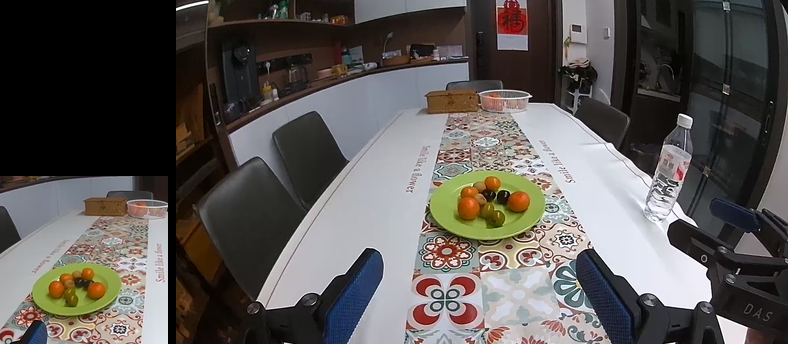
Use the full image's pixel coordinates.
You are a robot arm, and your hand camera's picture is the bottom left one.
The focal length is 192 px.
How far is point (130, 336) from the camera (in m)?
0.341
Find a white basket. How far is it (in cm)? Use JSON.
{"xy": [148, 209], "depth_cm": 102.0}
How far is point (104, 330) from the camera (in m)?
0.357
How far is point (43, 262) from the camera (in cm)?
62.4
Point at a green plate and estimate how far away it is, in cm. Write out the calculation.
Pixel: (101, 299)
Endpoints: (32, 298), (121, 280)
Span in the image = sqrt((121 - 32)^2 + (298 - 280)^2) = 91 px
True span ≈ 21.8 cm
Depth = focal length * true span / span in the image = 192 * 21.8 / 91 = 46.0 cm
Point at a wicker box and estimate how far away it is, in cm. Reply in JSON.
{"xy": [105, 205], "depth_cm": 112.6}
